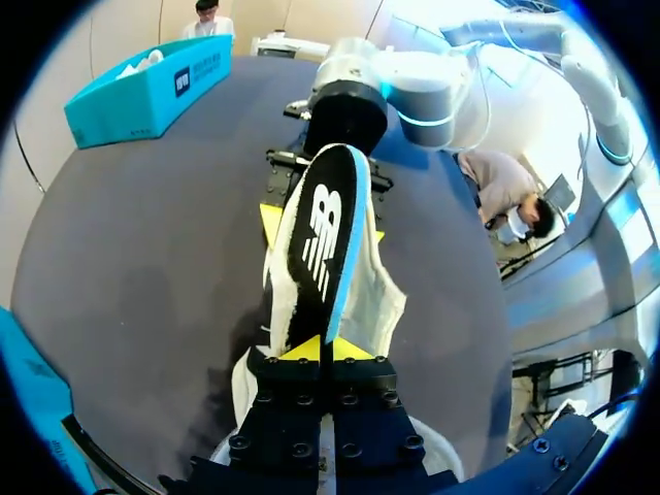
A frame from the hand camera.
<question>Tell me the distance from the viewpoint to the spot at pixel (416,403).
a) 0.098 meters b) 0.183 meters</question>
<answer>b</answer>
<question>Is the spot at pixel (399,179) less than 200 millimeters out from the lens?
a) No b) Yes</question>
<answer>a</answer>
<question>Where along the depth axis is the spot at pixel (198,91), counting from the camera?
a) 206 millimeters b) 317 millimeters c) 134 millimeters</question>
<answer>b</answer>
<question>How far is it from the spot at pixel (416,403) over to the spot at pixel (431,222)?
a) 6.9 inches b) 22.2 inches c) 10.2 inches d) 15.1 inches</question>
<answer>c</answer>
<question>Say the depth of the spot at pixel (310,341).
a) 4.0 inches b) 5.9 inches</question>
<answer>a</answer>
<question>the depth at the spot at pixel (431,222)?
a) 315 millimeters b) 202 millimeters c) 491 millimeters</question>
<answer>a</answer>
